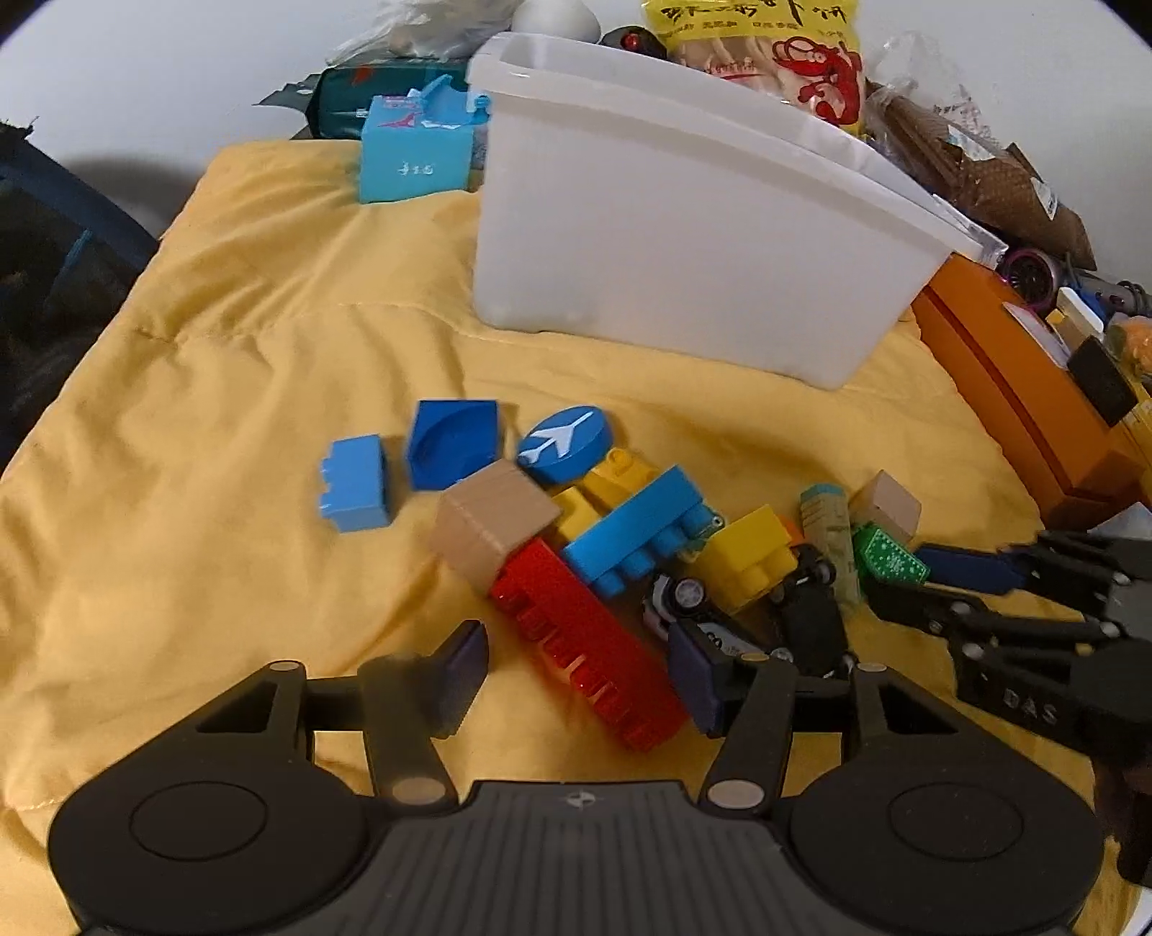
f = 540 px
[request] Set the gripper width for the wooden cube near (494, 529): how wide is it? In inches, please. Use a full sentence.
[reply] A grasp on the wooden cube near (494, 529) requires a jaw opening of about 1.6in.
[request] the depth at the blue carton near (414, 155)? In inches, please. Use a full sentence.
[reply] The camera sees the blue carton near (414, 155) at a depth of 11.9in.
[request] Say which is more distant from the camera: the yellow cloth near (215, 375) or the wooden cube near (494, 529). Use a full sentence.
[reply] Given the yellow cloth near (215, 375) and the wooden cube near (494, 529), the farther one from the lens is the yellow cloth.
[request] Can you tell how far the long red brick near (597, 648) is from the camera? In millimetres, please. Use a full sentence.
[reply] The z-distance from the camera to the long red brick near (597, 648) is 156mm.
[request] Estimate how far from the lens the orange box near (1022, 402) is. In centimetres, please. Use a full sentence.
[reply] From the viewpoint of this photo, the orange box near (1022, 402) is 30.9cm away.
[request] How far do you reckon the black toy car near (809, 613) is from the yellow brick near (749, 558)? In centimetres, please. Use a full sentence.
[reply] The distance separating the black toy car near (809, 613) and the yellow brick near (749, 558) is roughly 4.0cm.
